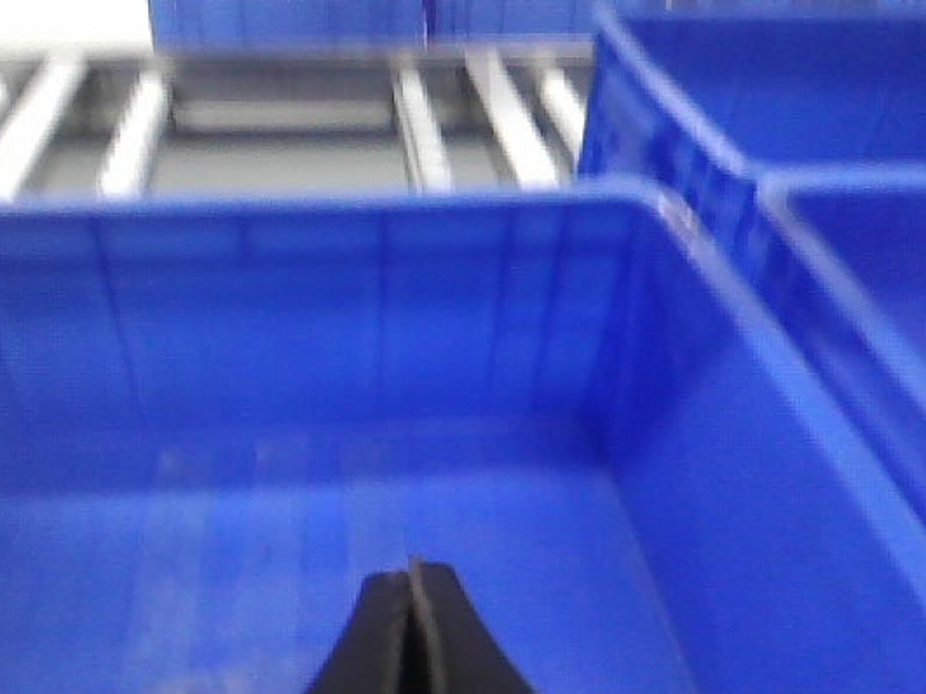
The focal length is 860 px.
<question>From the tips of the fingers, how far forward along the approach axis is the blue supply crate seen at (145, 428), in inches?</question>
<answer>14.3</answer>
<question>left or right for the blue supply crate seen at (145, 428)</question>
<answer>left</answer>
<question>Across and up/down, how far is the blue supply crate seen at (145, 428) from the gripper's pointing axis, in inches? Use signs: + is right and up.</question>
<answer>[-5.9, -4.7]</answer>
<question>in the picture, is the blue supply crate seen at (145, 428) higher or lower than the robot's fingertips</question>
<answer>higher</answer>
